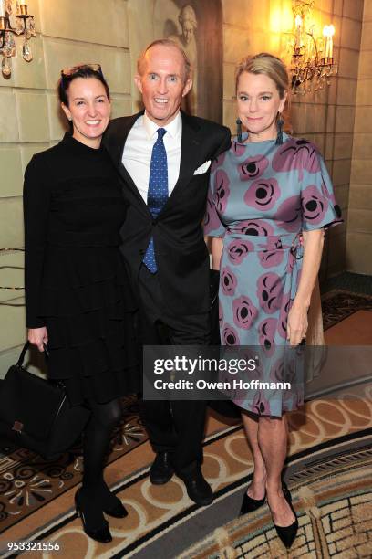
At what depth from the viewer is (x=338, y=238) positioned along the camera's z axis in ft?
22.5

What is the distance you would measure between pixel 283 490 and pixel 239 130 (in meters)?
1.73

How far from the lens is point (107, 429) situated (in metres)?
2.29

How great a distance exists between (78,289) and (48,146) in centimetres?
150

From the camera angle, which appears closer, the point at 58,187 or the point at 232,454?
the point at 58,187

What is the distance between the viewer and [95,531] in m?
2.37

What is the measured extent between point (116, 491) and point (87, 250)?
1.35 meters

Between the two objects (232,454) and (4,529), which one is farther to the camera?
(232,454)

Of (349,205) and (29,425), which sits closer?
(29,425)

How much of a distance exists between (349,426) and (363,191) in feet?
13.9

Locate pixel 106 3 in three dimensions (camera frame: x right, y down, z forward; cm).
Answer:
(-52, -181, 340)

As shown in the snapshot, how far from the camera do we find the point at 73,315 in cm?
216

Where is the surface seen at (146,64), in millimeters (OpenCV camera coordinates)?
(-180, -975, 2348)

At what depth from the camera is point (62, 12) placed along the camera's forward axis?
124 inches

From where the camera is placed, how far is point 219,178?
2.31m

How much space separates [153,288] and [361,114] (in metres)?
5.25

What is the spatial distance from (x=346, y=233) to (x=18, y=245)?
4999mm

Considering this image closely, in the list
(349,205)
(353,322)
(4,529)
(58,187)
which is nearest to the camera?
(58,187)

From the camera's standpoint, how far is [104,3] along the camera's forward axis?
3.38 m

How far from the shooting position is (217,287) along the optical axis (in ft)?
8.32

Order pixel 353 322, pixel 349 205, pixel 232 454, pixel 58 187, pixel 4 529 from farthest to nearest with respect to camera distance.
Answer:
pixel 349 205 → pixel 353 322 → pixel 232 454 → pixel 4 529 → pixel 58 187

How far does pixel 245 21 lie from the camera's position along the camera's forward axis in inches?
180

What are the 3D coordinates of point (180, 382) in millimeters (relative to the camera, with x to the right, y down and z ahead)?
(-25, 521, 2627)
